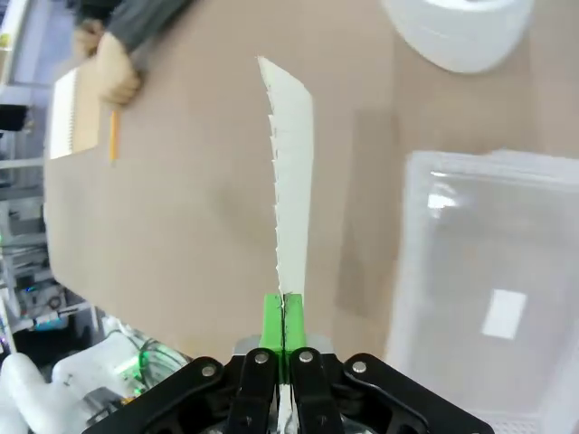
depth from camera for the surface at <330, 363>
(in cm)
10.1 centimetres.
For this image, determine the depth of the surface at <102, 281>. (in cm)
60.1 centimetres.
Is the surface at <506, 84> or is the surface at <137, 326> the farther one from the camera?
The surface at <137, 326>.
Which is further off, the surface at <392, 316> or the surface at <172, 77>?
The surface at <172, 77>.
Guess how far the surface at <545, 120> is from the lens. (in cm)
22.8 centimetres.
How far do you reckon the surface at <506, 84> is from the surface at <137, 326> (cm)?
66.7 centimetres.
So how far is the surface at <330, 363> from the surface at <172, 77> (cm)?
47.0 centimetres.
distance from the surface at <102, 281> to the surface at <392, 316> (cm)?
56.8 centimetres.
